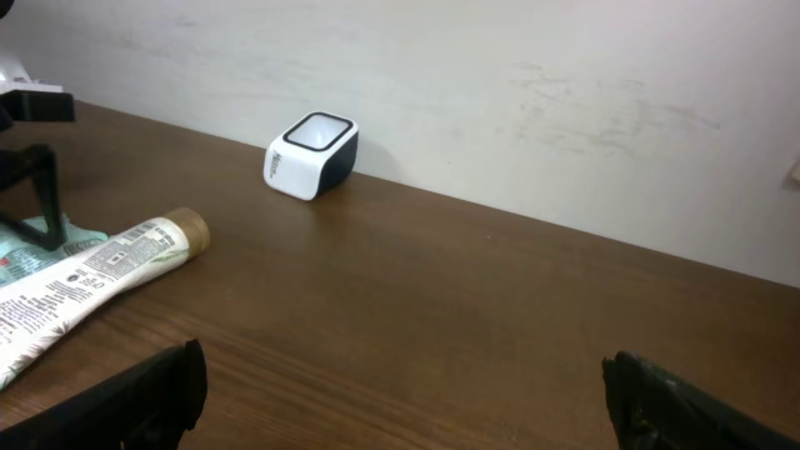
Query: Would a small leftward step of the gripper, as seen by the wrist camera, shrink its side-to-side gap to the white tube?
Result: yes
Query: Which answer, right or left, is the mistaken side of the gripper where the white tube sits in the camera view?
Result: right
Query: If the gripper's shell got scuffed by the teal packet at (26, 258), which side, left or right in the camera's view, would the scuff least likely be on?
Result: right
